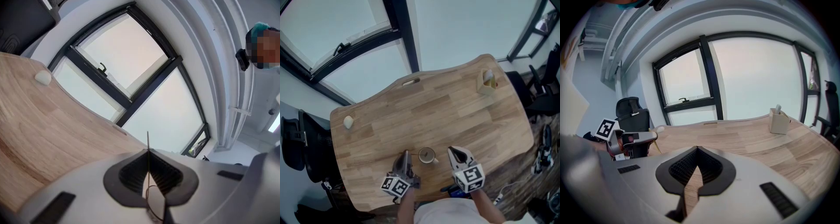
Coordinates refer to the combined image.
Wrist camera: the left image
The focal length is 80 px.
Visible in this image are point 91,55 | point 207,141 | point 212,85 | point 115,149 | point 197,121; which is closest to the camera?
point 115,149

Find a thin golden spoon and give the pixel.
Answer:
(147,140)

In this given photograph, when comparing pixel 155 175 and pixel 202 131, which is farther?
pixel 202 131

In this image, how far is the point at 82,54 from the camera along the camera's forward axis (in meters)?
0.53

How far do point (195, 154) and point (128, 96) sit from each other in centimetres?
254.0

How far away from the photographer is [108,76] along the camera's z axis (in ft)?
2.26

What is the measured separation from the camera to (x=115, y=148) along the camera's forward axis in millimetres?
297

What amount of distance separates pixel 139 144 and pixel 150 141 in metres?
0.65

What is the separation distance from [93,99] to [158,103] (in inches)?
29.14

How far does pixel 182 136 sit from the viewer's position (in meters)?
1.37

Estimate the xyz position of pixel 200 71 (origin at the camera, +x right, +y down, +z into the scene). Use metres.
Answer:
(0.716, -0.484, 0.712)

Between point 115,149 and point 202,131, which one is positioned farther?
point 202,131

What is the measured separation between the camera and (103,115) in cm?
77.8

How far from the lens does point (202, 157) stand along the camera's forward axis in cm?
171.9

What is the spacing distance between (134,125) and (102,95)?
49.9 centimetres

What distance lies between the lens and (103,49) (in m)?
0.59

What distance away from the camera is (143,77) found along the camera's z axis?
80.4cm

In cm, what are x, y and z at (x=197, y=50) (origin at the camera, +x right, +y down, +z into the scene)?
(57.7, -64.0, 54.7)
